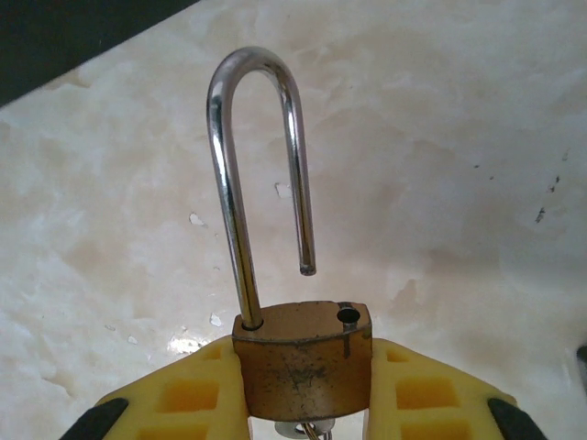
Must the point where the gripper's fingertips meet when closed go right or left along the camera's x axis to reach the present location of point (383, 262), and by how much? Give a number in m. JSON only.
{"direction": "right", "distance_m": 0.042}

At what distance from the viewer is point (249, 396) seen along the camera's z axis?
8.1 centimetres

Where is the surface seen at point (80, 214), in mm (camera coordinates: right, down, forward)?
(-127, -5, 214)

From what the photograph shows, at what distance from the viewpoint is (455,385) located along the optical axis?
6.8 cm

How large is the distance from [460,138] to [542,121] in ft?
0.107

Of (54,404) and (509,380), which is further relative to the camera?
(54,404)

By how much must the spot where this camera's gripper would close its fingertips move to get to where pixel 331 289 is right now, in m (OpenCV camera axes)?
(0.018, -0.003, 0.083)

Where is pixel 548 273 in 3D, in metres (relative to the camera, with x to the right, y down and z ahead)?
(0.108, 0.021, 0.152)

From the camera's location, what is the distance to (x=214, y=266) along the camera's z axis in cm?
19.2

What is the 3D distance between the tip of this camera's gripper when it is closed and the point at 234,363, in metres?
0.022

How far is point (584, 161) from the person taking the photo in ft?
0.485

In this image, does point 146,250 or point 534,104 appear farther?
point 146,250

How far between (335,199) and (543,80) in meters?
0.101

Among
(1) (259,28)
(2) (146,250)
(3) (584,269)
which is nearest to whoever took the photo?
(3) (584,269)

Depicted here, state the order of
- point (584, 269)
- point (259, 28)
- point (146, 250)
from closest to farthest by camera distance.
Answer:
point (584, 269) < point (259, 28) < point (146, 250)

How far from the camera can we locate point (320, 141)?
0.577 ft

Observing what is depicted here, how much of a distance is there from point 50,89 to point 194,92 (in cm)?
9.8

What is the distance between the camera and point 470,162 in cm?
15.9

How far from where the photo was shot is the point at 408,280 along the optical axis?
0.548 ft

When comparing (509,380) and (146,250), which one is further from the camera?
(146,250)

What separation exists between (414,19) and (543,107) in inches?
2.69

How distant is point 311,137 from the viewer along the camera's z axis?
0.580 ft

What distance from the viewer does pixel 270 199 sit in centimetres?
18.3

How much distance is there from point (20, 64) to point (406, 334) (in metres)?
0.269

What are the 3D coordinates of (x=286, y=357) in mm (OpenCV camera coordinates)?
(-2, 28, 76)

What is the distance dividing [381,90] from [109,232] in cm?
16.7

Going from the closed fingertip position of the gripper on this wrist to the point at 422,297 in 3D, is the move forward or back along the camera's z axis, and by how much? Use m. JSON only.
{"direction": "forward", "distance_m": 0.072}
